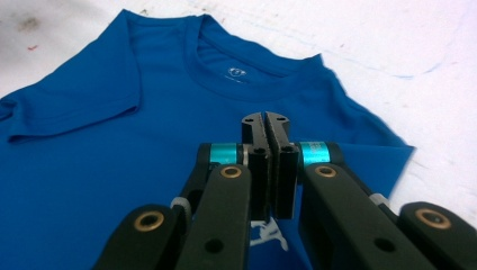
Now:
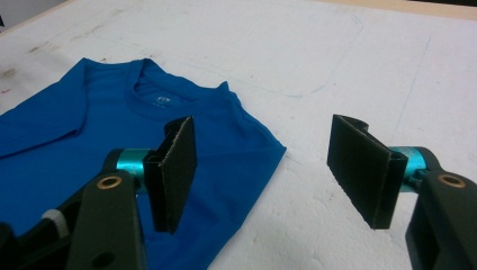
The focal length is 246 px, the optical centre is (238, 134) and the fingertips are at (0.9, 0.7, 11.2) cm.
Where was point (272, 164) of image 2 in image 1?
[397, 168]
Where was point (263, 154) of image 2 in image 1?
[384, 155]
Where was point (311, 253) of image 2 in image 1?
out of view
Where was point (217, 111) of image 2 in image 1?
[312, 93]
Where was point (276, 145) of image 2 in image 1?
[398, 144]
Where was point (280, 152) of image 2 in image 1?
[405, 153]
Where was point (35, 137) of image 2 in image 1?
[88, 113]
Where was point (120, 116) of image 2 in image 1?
[185, 91]
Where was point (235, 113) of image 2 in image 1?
[338, 98]
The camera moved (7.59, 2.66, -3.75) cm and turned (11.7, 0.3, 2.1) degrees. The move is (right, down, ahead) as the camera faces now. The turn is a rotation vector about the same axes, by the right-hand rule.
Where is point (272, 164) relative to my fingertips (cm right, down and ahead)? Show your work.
In image 1: (397, 168)
Lens distortion: small
Without the rotation = (397, 168) rotated by (-11.7, -0.3, -2.1) degrees = (405, 215)
Disparity in x = 405 − 272 = 133 px
Pixels from centre = 405 − 238 = 167 px
Depth = (focal length × move right − pixels from centre × move ahead) ÷ disparity = (246 × 7.59 − 167 × (-3.75)) ÷ 133 = (1867.14 − (-626.25)) ÷ 133 = 2493.39 ÷ 133 = 18.7 cm
Right of the camera = (x − centre x) × depth ÷ focal length = (272 − 238) × 18.7 ÷ 246 = 2.6 cm
Down from the camera = (y − centre y) × depth ÷ focal length = (164 − 134) × 18.7 ÷ 246 = 2.3 cm
Offset = (right, down, depth) − fingertips = (2.6, 2.3, 18.7) − (0.9, 0.7, 11.2) = (1.7, 1.6, 7.5) cm
Between the fingers? no
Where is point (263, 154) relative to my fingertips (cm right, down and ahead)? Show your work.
In image 1: (384, 155)
Lens distortion: small
Without the rotation = (384, 155) rotated by (-11.7, -0.3, -2.1) degrees = (389, 201)
Disparity in x = 389 − 263 = 126 px
Pixels from centre = 389 − 238 = 151 px
Depth = (focal length × move right − pixels from centre × move ahead) ÷ disparity = (246 × 7.59 − 151 × (-3.75)) ÷ 126 = (1867.14 − (-566.25)) ÷ 126 = 2433.39 ÷ 126 = 19.3 cm
Right of the camera = (x − centre x) × depth ÷ focal length = (263 − 238) × 19.3 ÷ 246 = 2.0 cm
Down from the camera = (y − centre y) × depth ÷ focal length = (154 − 134) × 19.3 ÷ 246 = 1.6 cm
Offset = (right, down, depth) − fingertips = (2.0, 1.6, 19.3) − (0.9, 0.7, 11.2) = (1.1, 0.9, 8.1) cm
Between the fingers? no
